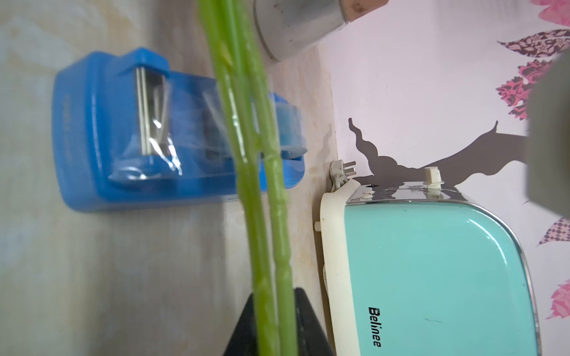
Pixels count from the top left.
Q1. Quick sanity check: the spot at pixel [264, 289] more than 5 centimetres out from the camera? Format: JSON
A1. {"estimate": true}

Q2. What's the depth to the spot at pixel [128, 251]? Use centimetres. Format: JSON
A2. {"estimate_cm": 9}

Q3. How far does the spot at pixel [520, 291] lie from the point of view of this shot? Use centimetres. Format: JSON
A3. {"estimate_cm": 20}

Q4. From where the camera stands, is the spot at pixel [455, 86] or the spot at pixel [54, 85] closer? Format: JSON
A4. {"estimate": "spot at pixel [54, 85]"}

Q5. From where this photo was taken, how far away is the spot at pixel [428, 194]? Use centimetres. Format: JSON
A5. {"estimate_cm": 25}

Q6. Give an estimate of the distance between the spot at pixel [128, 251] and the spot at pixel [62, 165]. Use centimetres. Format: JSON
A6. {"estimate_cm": 4}

